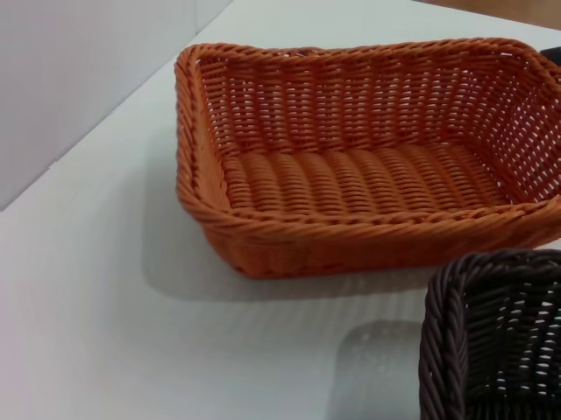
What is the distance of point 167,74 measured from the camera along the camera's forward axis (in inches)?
22.31

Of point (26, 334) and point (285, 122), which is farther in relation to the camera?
point (285, 122)

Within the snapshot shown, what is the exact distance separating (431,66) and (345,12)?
28.1cm

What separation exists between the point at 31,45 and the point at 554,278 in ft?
1.216

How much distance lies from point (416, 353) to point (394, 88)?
0.231 m

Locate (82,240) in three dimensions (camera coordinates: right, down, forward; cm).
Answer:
(-14.1, 2.1, 39.5)

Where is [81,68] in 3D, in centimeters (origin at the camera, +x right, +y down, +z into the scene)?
(-16.2, -12.1, 45.2)

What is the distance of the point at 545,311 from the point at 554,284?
2.0 cm

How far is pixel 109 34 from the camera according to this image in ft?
1.553

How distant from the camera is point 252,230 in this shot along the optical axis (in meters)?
0.297

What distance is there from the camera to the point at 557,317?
286 mm

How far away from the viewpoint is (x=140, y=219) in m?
0.414

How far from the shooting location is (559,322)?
28.7 centimetres

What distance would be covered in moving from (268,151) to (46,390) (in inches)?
10.09

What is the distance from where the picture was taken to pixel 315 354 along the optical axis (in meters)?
0.335

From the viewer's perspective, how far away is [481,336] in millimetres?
282

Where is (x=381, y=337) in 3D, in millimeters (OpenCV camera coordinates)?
(69, 81, 346)

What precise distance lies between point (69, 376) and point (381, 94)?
32.5 centimetres

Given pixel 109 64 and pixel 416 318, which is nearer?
pixel 416 318

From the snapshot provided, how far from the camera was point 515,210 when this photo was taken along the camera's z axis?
0.325 metres

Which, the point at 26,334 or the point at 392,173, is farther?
the point at 392,173
